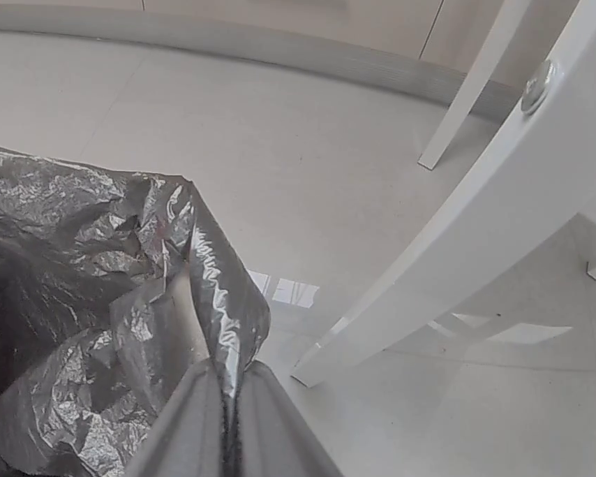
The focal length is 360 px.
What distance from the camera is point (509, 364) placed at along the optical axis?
0.441 metres

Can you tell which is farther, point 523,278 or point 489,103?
point 489,103

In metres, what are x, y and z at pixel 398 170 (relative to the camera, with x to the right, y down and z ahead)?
(0.155, -0.101, 0.549)

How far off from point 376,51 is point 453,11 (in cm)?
14.8

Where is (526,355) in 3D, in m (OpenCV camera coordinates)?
(0.304, 0.160, 0.449)

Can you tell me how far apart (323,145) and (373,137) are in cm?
8.9

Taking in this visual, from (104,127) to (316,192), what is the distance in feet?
1.128

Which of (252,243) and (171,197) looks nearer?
(171,197)

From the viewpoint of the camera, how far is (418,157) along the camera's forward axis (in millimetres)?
568

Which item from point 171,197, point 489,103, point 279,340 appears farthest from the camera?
point 489,103

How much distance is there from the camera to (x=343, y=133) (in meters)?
0.567

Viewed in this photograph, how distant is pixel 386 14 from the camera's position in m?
0.456

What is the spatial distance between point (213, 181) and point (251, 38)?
0.940ft

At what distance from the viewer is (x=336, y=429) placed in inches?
14.72

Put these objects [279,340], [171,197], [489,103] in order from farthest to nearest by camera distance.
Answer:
[489,103]
[279,340]
[171,197]

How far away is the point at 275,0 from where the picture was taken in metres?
0.453

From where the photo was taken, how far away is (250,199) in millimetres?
480

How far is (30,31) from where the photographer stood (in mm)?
568

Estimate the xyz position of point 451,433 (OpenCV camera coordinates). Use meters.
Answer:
(0.180, 0.223, 0.391)

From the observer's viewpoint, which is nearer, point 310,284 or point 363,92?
point 310,284

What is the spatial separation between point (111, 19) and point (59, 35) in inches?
6.06

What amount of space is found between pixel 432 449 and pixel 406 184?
1.151ft

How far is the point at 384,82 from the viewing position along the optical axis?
620 mm
